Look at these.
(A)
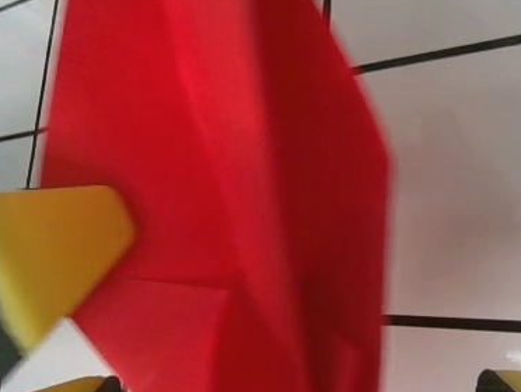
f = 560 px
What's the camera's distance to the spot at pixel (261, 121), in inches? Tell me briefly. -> Roughly 5.0 inches.
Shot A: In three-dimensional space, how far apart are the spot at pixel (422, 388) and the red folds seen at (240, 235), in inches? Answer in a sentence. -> My estimate is 3.9 inches.
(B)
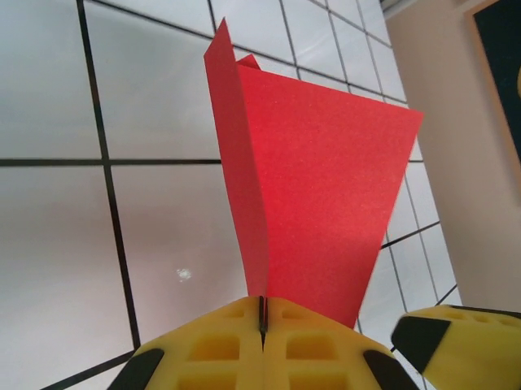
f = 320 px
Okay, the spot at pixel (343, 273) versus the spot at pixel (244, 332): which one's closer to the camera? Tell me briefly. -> The spot at pixel (244, 332).
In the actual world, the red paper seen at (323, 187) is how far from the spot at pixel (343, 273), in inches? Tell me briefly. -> Around 1.5 inches, point to point.
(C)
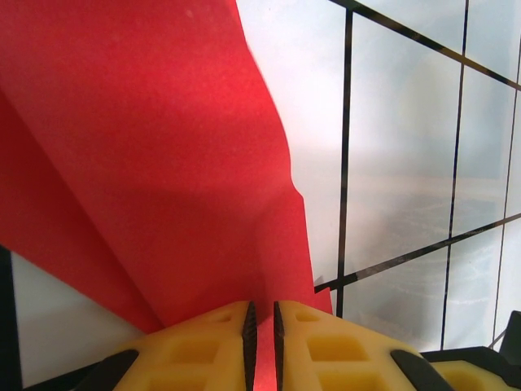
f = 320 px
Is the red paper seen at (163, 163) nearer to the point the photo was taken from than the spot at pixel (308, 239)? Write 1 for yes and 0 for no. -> 1
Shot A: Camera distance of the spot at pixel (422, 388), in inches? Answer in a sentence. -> I'd say 7.4 inches.
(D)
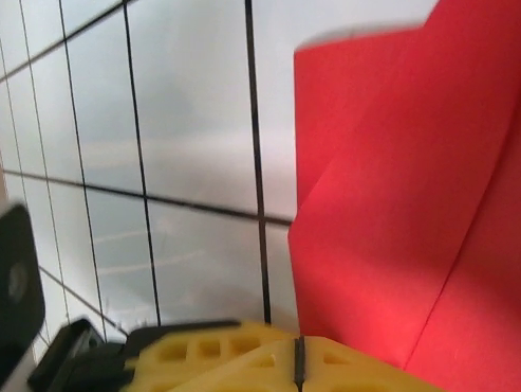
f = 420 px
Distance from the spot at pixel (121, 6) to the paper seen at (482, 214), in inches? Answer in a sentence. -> It's about 8.1 inches.
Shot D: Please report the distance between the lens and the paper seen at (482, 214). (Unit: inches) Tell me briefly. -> Estimated at 3.7 inches.
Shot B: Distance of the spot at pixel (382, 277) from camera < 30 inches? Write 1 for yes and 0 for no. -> 1
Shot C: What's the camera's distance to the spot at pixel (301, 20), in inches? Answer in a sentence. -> The depth is 3.9 inches.
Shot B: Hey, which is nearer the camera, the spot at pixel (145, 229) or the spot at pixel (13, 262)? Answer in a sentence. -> The spot at pixel (13, 262) is nearer.
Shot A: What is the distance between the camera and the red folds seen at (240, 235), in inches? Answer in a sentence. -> The camera is 5.3 inches from the red folds seen at (240, 235).
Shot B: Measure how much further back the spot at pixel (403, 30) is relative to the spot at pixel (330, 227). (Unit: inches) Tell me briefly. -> by 18.5 inches
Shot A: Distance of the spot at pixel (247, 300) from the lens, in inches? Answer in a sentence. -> Its depth is about 5.2 inches.
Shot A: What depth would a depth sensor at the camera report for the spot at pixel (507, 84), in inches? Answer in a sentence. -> It's roughly 7.6 inches from the lens.
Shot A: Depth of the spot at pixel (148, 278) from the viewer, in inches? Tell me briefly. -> About 5.4 inches from the camera.
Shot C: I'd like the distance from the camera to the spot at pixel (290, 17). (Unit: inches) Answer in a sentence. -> Its depth is about 3.7 inches.
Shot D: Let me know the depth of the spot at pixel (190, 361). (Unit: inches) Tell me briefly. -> 5.2 inches from the camera.
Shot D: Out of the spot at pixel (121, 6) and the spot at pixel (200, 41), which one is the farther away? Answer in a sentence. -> The spot at pixel (121, 6) lies farther out.
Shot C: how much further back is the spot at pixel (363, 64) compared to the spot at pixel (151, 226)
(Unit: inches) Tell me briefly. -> Close to 1.8 inches.
